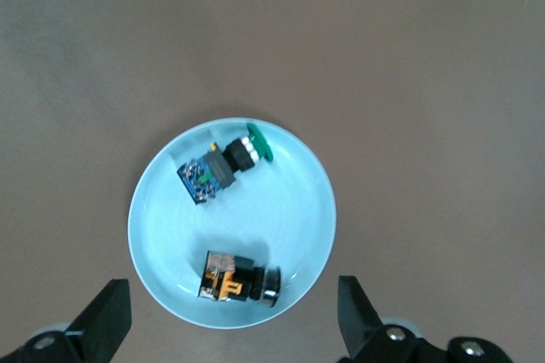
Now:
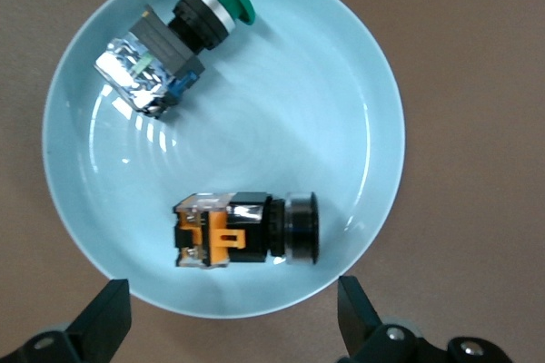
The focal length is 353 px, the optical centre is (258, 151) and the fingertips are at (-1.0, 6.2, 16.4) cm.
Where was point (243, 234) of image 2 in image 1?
[240, 286]
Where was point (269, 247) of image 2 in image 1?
[251, 294]
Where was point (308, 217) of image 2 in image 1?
[275, 282]
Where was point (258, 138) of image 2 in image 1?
[252, 224]
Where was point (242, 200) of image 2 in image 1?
[241, 266]
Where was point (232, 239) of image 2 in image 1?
[233, 287]
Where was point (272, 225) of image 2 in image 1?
[256, 283]
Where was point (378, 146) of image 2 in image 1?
[316, 242]
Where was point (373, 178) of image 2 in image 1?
[310, 259]
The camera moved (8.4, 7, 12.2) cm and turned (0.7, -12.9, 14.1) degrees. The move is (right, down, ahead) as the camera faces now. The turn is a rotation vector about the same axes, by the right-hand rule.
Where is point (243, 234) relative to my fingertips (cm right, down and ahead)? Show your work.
Match in image 1: (240, 286)
Lens distortion: small
With the camera's turn undone = (240, 286) rotated by (-0.7, 12.9, -14.1) degrees = (355, 285)
Parallax in x = 355 − 243 = 112 px
Pixels from centre = 355 − 258 = 97 px
Depth = (focal length × move right − pixels from centre × move ahead) ÷ parallax = (353 × 8.4 − 97 × 12.2) ÷ 112 = (2965.2 − 1183.4) ÷ 112 = 1781.8 ÷ 112 = 15.9 cm
Right of the camera = (x − centre x) × depth ÷ focal length = (243 − 258) × 15.9 ÷ 353 = -0.7 cm
Down from the camera = (y − centre y) × depth ÷ focal length = (234 − 151) × 15.9 ÷ 353 = 3.7 cm
Offset = (right, down, depth) − fingertips = (-0.7, 3.7, 15.9) − (-1.0, 6.2, 16.4) = (0.3, -2.5, -0.5) cm
Between the fingers? no
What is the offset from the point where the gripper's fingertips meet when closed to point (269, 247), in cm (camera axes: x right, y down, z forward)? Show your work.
Match in image 1: (251, 294)
Lens distortion: small
With the camera's turn undone = (251, 294) rotated by (-0.7, 12.9, -14.1) degrees = (368, 291)
Parallax in x = 368 − 269 = 99 px
Pixels from centre = 368 − 258 = 110 px
Depth = (focal length × move right − pixels from centre × move ahead) ÷ parallax = (353 × 8.4 − 110 × 12.2) ÷ 99 = (2965.2 − 1342) ÷ 99 = 1623.2 ÷ 99 = 16.4 cm
Right of the camera = (x − centre x) × depth ÷ focal length = (269 − 258) × 16.4 ÷ 353 = 0.5 cm
Down from the camera = (y − centre y) × depth ÷ focal length = (247 − 151) × 16.4 ÷ 353 = 4.5 cm
Offset = (right, down, depth) − fingertips = (0.5, 4.5, 16.4) − (-1.0, 6.2, 16.4) = (1.5, -1.7, 0.0) cm
Between the fingers? maybe
